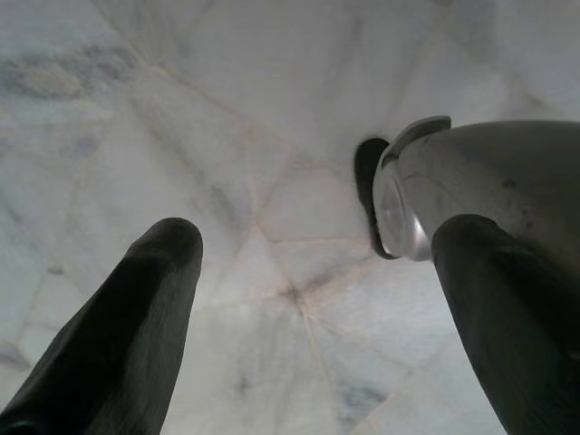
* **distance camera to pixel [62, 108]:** 23.4 in
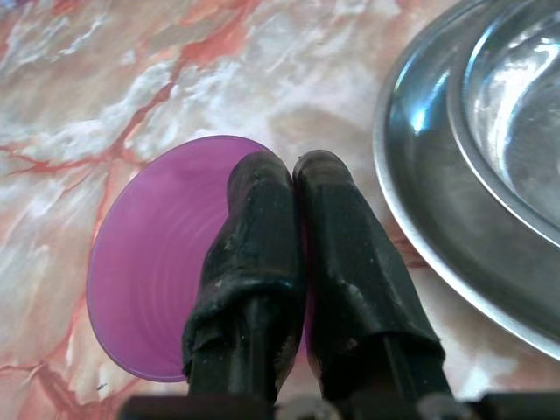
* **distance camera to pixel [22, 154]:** 12.4 in
